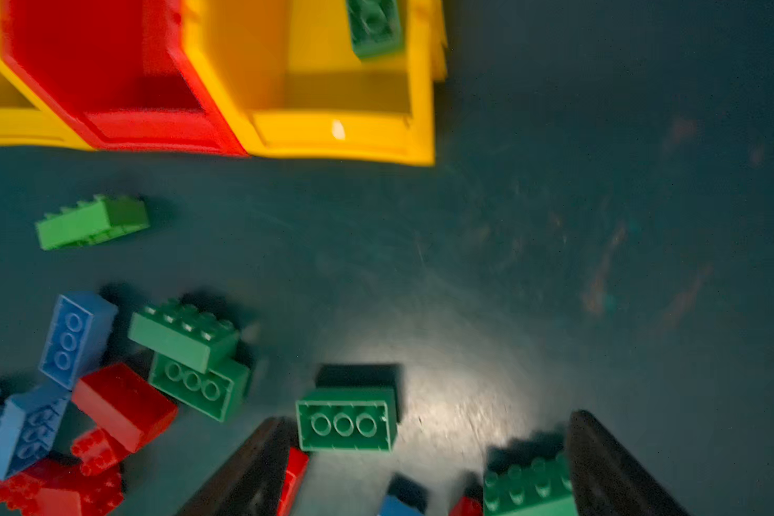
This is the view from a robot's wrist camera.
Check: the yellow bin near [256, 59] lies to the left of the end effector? Yes
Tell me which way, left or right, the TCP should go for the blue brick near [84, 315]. With the gripper as reference, the blue brick near [84, 315] sits to the left.
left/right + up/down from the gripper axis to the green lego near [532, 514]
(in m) Aligning the claw with the green lego near [532, 514] in gripper coordinates takes 0.071 m right and 0.138 m down.
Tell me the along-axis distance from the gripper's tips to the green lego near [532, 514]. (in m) The along-axis distance from the fingertips to the green lego near [532, 514] works out to 0.052 m.
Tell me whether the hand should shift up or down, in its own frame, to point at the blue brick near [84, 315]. In the end effector's frame, pointing straight at the blue brick near [84, 315] requires the gripper to move down.
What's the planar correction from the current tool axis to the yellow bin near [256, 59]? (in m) The alignment correction needed for the yellow bin near [256, 59] in the gripper frame is 0.091 m left and 0.081 m up.
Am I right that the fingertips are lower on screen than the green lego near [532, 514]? No.
